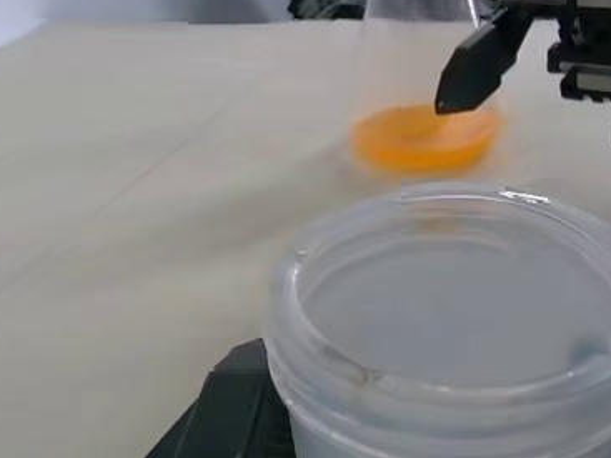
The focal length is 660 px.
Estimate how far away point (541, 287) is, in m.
0.083
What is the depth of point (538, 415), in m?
0.065
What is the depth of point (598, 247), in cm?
8.8
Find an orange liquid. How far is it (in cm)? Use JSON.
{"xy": [377, 137], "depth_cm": 39.4}
